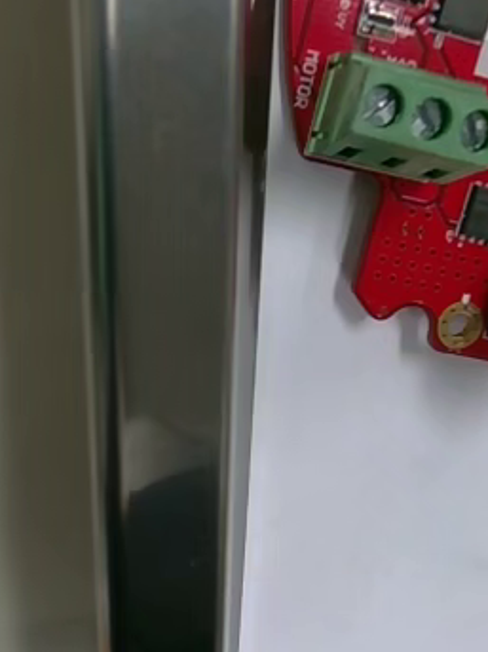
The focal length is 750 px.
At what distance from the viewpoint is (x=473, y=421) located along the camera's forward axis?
121 millimetres

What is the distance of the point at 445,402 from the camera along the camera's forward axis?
0.118 meters

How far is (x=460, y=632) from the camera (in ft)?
0.435

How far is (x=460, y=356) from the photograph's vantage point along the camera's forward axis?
0.379 feet

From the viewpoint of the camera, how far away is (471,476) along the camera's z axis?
0.124 m

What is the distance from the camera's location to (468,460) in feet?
0.403
